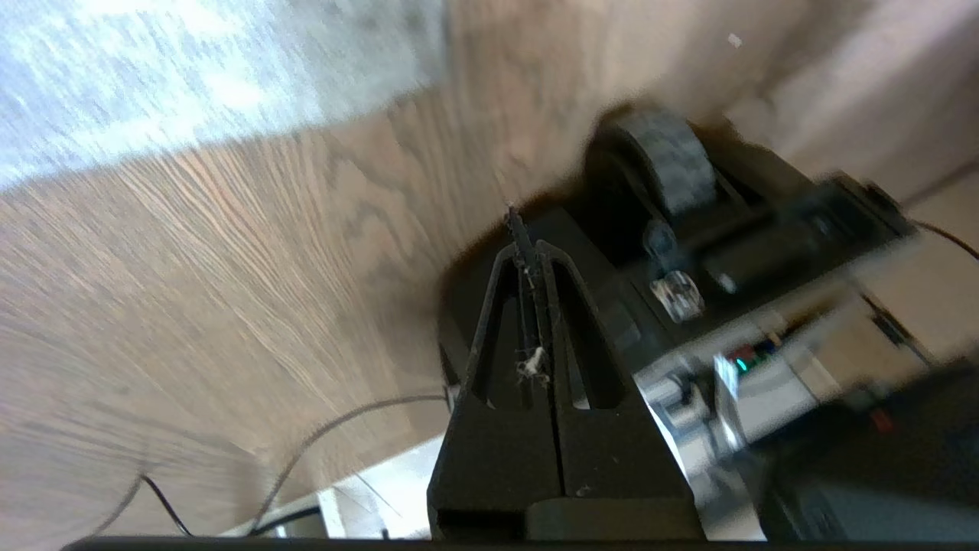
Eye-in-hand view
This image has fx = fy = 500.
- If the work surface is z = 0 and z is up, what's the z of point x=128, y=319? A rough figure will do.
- 0.00 m
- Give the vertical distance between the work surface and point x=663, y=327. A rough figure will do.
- 0.22 m
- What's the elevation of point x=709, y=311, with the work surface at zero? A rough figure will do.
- 0.23 m
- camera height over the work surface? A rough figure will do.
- 0.32 m
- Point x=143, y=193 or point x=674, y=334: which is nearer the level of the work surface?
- point x=143, y=193
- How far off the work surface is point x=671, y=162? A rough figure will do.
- 0.10 m
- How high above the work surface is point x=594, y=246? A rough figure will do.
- 0.11 m
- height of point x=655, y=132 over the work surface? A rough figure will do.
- 0.07 m
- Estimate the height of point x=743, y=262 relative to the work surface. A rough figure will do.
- 0.21 m
